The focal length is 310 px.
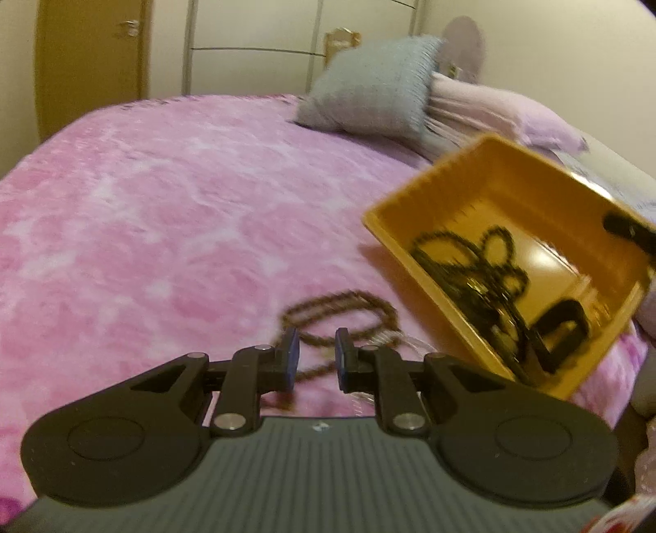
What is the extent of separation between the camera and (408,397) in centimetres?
6.9

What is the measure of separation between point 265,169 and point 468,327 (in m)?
0.415

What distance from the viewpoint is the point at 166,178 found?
16.73 inches

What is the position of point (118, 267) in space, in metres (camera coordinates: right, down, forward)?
(-0.186, 0.006, 0.237)

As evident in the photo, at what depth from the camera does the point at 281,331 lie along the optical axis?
21.5 cm

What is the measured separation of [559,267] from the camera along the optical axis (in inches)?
9.47

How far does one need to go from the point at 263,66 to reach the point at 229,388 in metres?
2.231

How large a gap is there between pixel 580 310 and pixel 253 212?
14.35 inches

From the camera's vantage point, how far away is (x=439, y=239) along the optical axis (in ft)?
1.093

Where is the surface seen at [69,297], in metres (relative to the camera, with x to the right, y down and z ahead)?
(-0.209, 0.031, 0.190)

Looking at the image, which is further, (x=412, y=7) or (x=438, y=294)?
(x=412, y=7)

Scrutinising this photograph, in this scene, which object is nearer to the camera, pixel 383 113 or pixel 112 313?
pixel 112 313

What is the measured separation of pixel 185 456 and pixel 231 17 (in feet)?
7.372

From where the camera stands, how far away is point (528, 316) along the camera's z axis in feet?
0.743

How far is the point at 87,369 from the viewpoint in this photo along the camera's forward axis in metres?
0.146

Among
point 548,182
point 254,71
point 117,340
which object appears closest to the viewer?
point 117,340

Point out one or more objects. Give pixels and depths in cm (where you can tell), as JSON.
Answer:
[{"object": "pink blanket", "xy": [163, 213], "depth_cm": 33.6}, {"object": "pale strand", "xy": [381, 337]}, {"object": "yellow plastic box", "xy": [512, 197], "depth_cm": 31.2}, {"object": "brown bead necklace", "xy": [340, 315]}]

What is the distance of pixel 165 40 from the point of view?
4.580 ft
